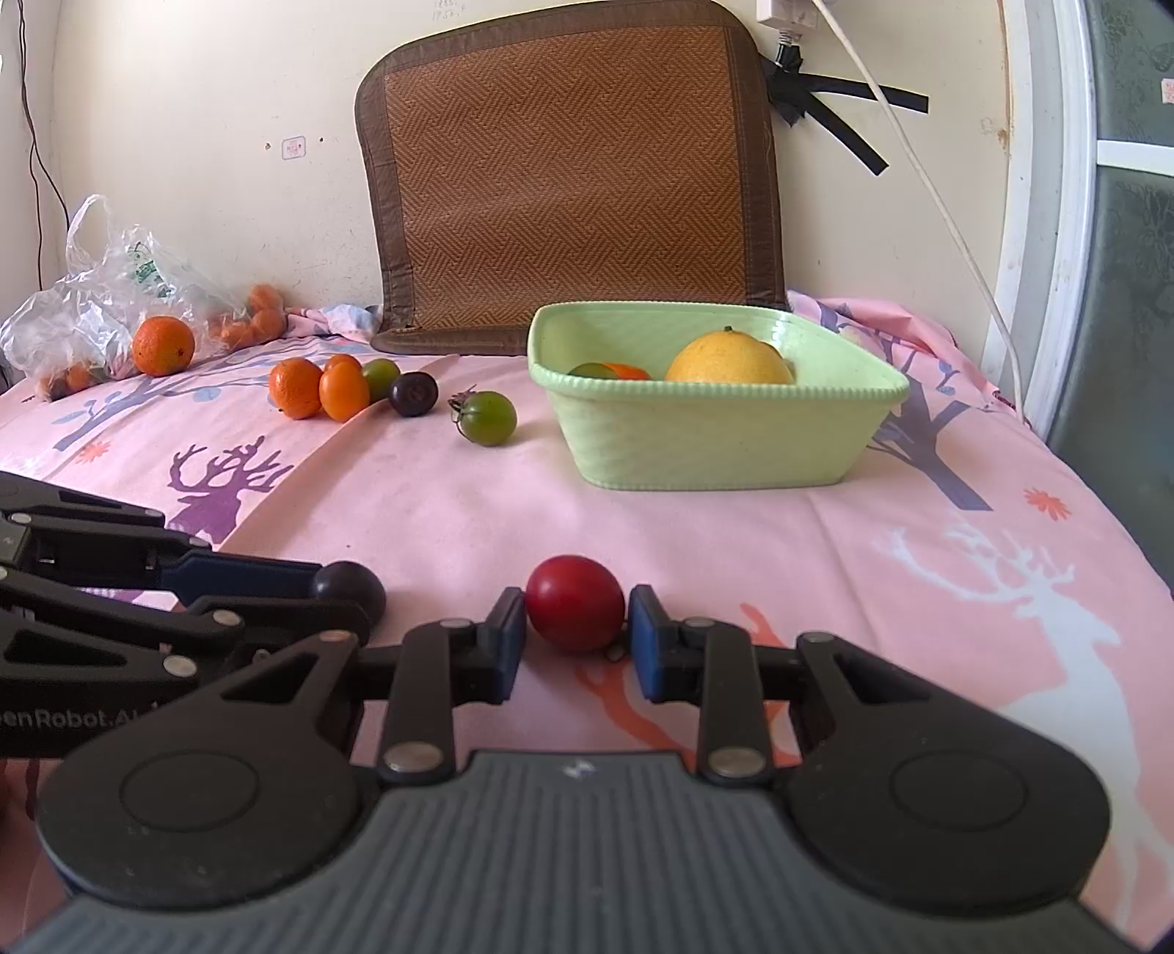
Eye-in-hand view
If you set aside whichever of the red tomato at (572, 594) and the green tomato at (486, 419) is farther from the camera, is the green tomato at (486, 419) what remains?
no
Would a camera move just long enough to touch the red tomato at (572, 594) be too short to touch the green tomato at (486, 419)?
yes
